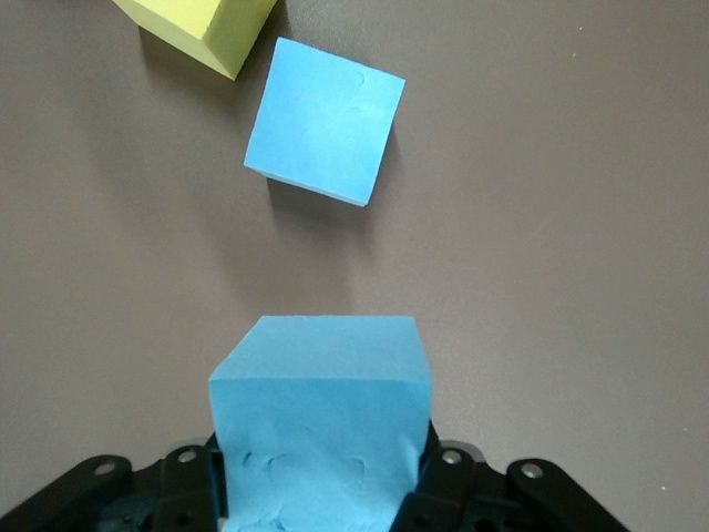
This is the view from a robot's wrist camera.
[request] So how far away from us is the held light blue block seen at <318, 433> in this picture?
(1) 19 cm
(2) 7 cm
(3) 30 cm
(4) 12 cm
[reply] 4
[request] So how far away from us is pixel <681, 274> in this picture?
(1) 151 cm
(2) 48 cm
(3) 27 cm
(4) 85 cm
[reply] 3
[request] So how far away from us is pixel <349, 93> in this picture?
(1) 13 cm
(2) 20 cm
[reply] 2
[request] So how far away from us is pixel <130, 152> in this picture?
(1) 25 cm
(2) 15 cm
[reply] 1
